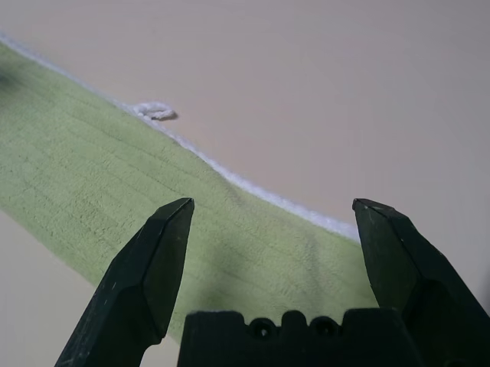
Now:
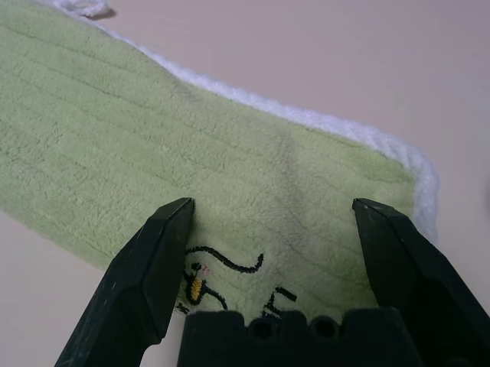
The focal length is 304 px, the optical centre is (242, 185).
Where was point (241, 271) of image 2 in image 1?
hidden
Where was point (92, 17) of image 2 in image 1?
[160, 118]
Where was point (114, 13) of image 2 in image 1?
[177, 116]
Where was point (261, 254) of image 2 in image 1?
hidden
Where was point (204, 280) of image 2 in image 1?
hidden
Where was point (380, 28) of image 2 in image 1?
[388, 143]
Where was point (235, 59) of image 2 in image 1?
[270, 162]
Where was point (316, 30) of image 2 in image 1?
[336, 141]
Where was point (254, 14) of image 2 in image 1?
[286, 124]
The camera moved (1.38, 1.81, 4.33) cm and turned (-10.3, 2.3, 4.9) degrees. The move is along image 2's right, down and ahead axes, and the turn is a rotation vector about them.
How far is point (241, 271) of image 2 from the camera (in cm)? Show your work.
In image 1: hidden, so can't triangulate
Estimated depth ≈ 12.1 cm
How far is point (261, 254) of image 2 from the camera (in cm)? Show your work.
In image 1: hidden, so can't triangulate
Estimated depth ≈ 12.3 cm
